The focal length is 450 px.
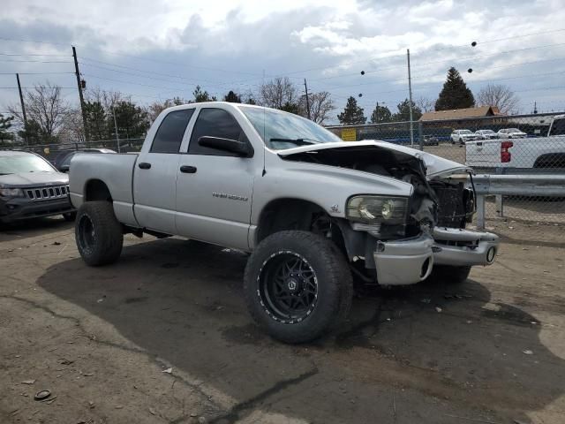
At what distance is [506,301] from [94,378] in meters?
3.74

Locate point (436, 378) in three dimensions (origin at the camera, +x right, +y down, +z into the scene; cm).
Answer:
(103, 112, 300)

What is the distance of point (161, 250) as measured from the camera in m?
6.80

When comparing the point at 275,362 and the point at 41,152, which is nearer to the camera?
the point at 275,362

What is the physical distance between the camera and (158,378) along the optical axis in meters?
3.04

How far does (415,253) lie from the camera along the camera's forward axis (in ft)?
10.7

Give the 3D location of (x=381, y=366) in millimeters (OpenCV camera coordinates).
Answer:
(705, 1093, 3178)

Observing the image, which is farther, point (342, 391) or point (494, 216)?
point (494, 216)

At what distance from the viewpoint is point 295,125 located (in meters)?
4.80

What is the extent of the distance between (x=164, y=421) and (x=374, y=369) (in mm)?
1437

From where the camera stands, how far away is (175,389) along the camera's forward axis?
9.51ft

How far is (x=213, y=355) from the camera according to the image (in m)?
3.37

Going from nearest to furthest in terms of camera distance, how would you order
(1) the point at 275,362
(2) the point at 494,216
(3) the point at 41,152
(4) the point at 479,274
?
(1) the point at 275,362, (4) the point at 479,274, (2) the point at 494,216, (3) the point at 41,152

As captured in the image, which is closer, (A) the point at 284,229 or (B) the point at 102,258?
(A) the point at 284,229

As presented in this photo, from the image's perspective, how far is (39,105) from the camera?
183 ft

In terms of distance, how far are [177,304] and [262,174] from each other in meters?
1.63

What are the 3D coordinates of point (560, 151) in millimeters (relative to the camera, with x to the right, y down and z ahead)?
(5916, -1289, 9539)

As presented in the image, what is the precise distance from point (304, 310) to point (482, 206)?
5.14 meters

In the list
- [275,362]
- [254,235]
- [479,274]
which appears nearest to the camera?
[275,362]

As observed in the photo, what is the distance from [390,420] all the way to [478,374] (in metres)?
0.88

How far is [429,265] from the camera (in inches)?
135

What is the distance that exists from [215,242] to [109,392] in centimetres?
186

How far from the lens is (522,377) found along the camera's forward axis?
9.84 feet
